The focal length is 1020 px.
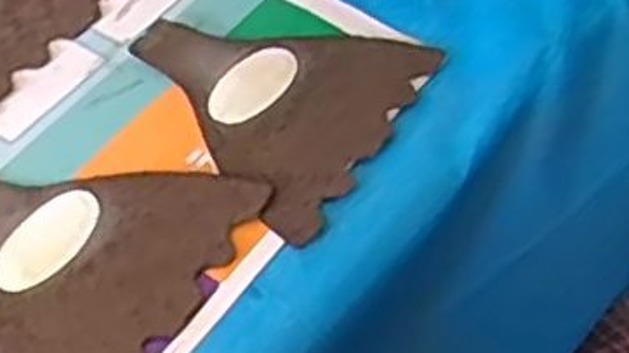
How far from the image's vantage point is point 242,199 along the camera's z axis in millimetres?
430

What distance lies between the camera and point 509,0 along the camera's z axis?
501mm

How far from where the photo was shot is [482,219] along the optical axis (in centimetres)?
44.5

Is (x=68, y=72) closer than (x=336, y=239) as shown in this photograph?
No

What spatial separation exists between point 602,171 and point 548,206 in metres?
0.035

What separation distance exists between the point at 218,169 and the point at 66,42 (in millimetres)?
108

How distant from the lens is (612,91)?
481mm

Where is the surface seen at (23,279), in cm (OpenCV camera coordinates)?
(-11.2, 4.0, 41.6)

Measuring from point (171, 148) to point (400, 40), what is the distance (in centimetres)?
12.1

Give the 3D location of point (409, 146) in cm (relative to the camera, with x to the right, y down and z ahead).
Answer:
(4.2, -1.3, 44.9)

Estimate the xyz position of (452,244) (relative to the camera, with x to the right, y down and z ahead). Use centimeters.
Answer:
(6.0, 2.9, 43.9)

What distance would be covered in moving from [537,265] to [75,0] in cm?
25.5

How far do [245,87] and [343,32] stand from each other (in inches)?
2.40

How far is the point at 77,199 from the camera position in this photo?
43.7 cm

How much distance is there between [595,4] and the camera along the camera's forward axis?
1.616 ft

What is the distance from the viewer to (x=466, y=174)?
0.442 m

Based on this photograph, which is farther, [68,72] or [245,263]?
[68,72]

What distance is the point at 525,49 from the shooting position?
0.482 metres

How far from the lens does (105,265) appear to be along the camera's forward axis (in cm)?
42.0
